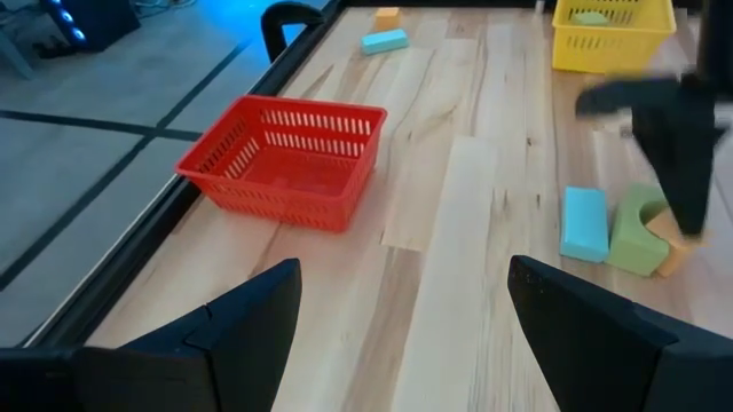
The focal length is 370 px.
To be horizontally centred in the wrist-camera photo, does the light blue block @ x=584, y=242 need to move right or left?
left
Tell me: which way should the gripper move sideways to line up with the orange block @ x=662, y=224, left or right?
right
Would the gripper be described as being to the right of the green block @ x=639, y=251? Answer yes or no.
no
